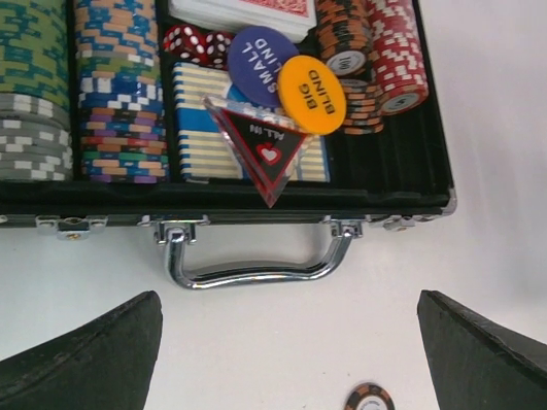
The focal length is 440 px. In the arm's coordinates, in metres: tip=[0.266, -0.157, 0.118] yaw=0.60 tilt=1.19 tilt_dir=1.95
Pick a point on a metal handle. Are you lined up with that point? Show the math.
Metal handle: at (175, 234)
Spot straight below the gripper: (192, 325)
Error right in the image: about -0.020 m
Error up in the image: about 0.042 m
Image right, in the arm's axes = (cos(yaw), sin(yaw)) = (cos(0.60), sin(0.60)) = (0.825, 0.565)
Image up, in the arm's axes = (-sin(yaw), cos(yaw)) = (-0.565, 0.825)
Move = error right * image right + error up * image up = -0.020 * (0.825, 0.565) + 0.042 * (-0.565, 0.825) = (-0.040, 0.023) m
Goal = tip + move = (0.266, -0.157) + (-0.040, 0.023) = (0.226, -0.134) m
Length of the move = sqrt((-0.040)^2 + 0.023^2) = 0.046 m
Lined up (within 0.02 m)? 0.046 >= 0.02, so no
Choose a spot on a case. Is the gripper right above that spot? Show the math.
Case: at (390, 191)
Spot straight below the gripper: (192, 325)
Error right in the image: about 0.123 m
Error up in the image: about 0.093 m
Image right, in the arm's axes = (cos(yaw), sin(yaw)) = (cos(0.60), sin(0.60)) = (0.825, 0.565)
Image up, in the arm's axes = (-sin(yaw), cos(yaw)) = (-0.565, 0.825)
Move = error right * image right + error up * image up = 0.123 * (0.825, 0.565) + 0.093 * (-0.565, 0.825) = (0.049, 0.146) m
Goal = tip + move = (0.266, -0.157) + (0.049, 0.146) = (0.315, -0.011) m
Length of the move = sqrt(0.049^2 + 0.146^2) = 0.154 m
Lined up (within 0.02 m)? 0.154 >= 0.02, so no
